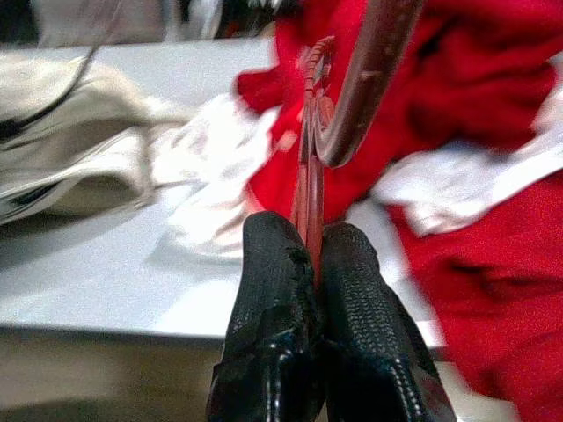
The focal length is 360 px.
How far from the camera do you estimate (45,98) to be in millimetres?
331

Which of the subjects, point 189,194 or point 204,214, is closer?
point 204,214

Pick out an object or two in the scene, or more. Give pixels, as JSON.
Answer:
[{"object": "dark red wire hanger", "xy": [310, 189]}]

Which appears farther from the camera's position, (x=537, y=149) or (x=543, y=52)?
(x=537, y=149)

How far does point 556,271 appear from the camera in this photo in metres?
0.213

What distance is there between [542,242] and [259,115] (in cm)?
26.6

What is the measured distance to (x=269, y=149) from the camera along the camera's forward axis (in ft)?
0.874

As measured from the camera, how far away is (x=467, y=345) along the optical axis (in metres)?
0.196

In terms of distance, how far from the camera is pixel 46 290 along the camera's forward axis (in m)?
0.258

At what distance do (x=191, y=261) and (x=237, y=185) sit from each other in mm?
67

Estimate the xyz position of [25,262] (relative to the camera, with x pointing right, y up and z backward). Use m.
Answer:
(-0.199, -0.040, -0.278)

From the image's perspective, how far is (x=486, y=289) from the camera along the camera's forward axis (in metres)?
0.214

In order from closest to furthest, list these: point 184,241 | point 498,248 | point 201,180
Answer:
point 498,248, point 184,241, point 201,180

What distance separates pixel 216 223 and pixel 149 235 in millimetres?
66

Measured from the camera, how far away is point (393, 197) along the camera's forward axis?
26.8 centimetres

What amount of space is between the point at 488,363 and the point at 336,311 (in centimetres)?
17.8

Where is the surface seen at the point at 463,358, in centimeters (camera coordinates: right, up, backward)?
(10.2, -8.1, -19.4)

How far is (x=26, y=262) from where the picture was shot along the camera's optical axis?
278 mm
